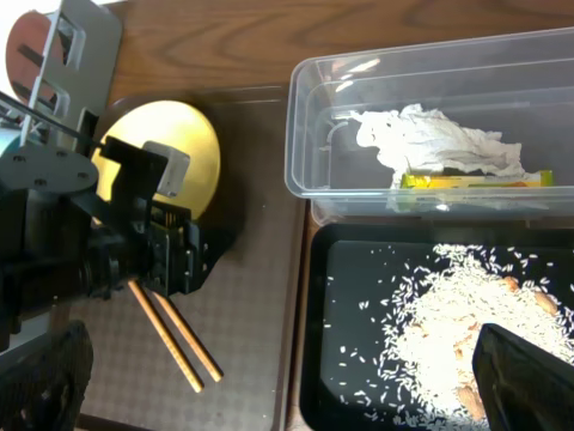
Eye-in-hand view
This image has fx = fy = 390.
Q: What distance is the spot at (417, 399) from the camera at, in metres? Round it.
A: About 0.35 metres.
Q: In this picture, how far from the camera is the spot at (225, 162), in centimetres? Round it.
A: About 46 centimetres.
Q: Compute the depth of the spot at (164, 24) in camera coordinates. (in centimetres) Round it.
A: About 55 centimetres.
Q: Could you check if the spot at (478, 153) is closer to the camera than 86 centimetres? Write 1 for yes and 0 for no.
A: 1
